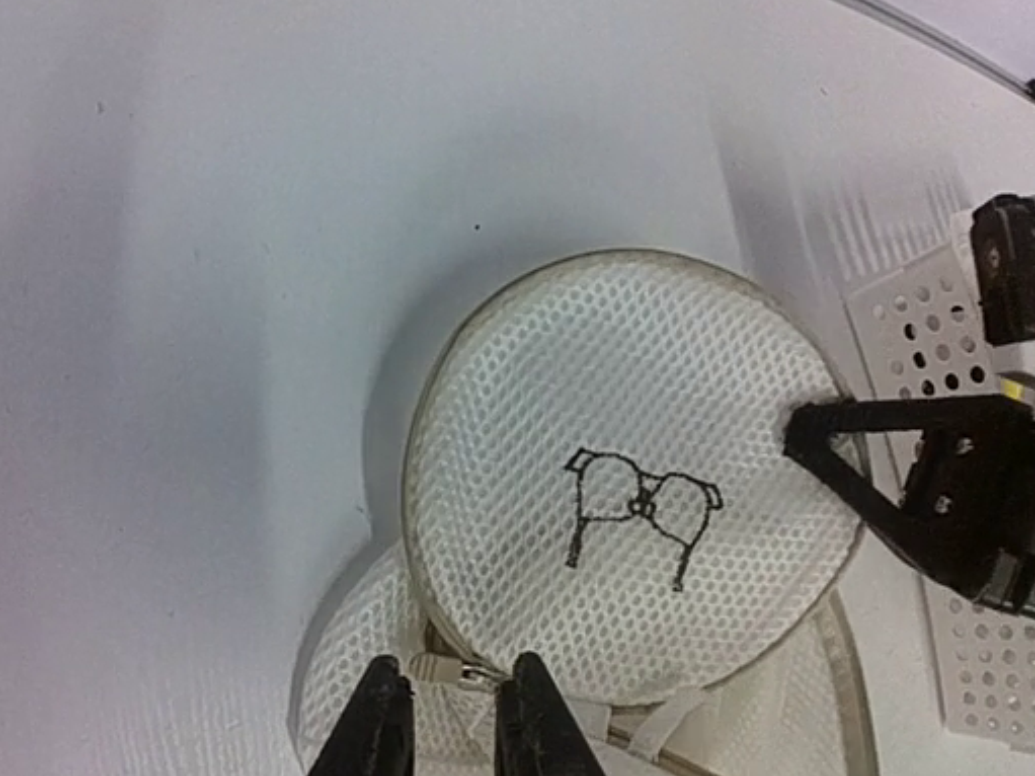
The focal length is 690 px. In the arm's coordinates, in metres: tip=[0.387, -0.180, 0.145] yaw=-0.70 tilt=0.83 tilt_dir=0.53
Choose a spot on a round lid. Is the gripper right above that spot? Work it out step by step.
Round lid: at (610, 517)
Spot straight below the gripper: (323, 610)
Gap right in the image ≈ 0.083 m
Gap up in the image ≈ 0.031 m
Image right, in the arm's axes = (cos(yaw), sin(yaw)) = (cos(-0.70), sin(-0.70)) = (0.765, -0.644)
Image up, in the arm's axes = (-sin(yaw), cos(yaw)) = (0.644, 0.765)
Move = gap right · image right + gap up · image up = 0.083 · (0.765, -0.644) + 0.031 · (0.644, 0.765) = (0.083, -0.030) m
Target = tip + move = (0.387, -0.180) + (0.083, -0.030) = (0.470, -0.210) m
Length of the move = √(0.083² + (-0.030)²) = 0.088 m
Lined up (within 0.02 m)? 0.088 ≥ 0.02, so no
